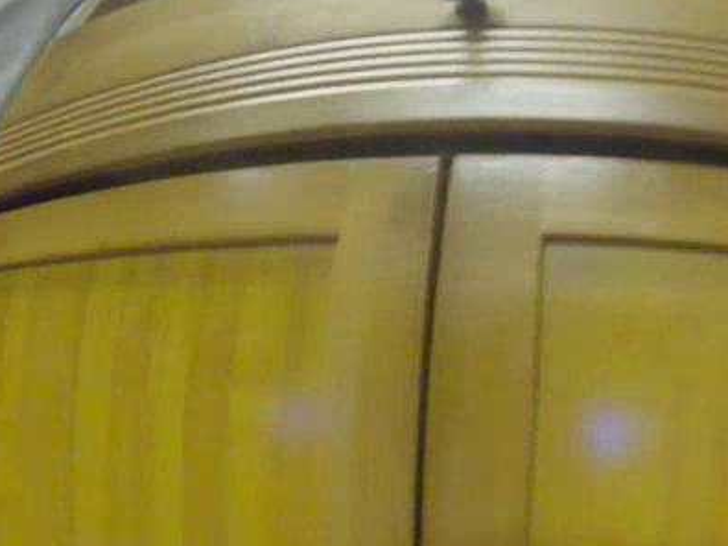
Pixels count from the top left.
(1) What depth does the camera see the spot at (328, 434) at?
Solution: approximately 190 mm
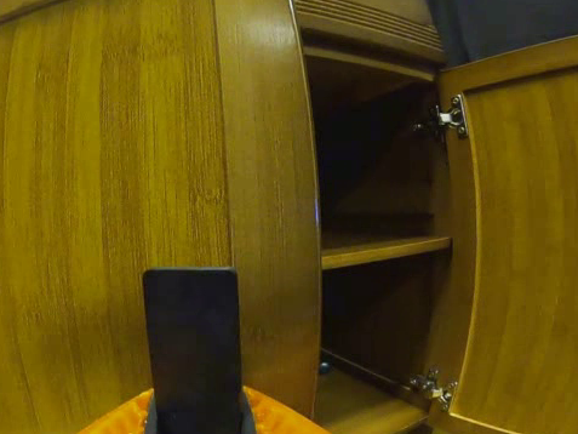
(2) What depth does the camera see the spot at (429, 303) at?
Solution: approximately 430 mm
